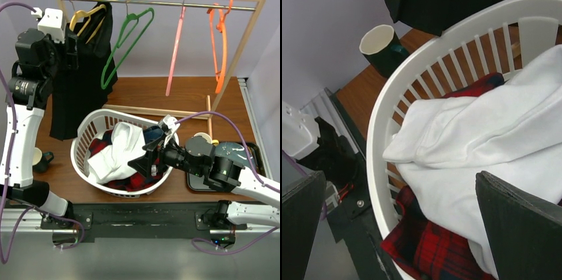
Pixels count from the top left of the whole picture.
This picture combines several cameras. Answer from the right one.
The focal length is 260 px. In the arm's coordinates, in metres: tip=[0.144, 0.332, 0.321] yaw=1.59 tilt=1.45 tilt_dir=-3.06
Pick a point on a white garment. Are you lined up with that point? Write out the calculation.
White garment: at (496, 134)
Where the gripper would land, going straight down: (451, 223)
Error right in the picture ≈ 0.052 m
Error up in the picture ≈ 0.086 m
Picture right, in the arm's axes = (cos(yaw), sin(yaw)) = (cos(1.59), sin(1.59)) = (-0.019, 1.000)
Picture up, in the arm's axes = (-sin(yaw), cos(yaw)) = (-1.000, -0.019)
Move = error right × picture right + error up × picture up = 0.052 × (-0.019, 1.000) + 0.086 × (-1.000, -0.019) = (-0.087, 0.050) m
Target = tip + move = (0.144, 0.332) + (-0.087, 0.050) = (0.057, 0.382) m
Distance to move = √((-0.087)² + 0.050²) = 0.100 m
Lined up (within 0.02 m)? 0.100 ≥ 0.02, so no
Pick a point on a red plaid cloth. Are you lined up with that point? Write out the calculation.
Red plaid cloth: at (449, 261)
Where the gripper would land, going straight down: (451, 223)
Error right in the picture ≈ -0.012 m
Error up in the picture ≈ -0.027 m
Picture right, in the arm's axes = (cos(yaw), sin(yaw)) = (cos(1.59), sin(1.59)) = (-0.019, 1.000)
Picture up, in the arm's axes = (-sin(yaw), cos(yaw)) = (-1.000, -0.019)
Move = error right × picture right + error up × picture up = -0.012 × (-0.019, 1.000) + (-0.027) × (-1.000, -0.019) = (0.027, -0.011) m
Target = tip + move = (0.144, 0.332) + (0.027, -0.011) = (0.171, 0.321) m
Distance to move = √(0.027² + (-0.011)²) = 0.029 m
Lined up (within 0.02 m)? 0.029 ≥ 0.02, so no
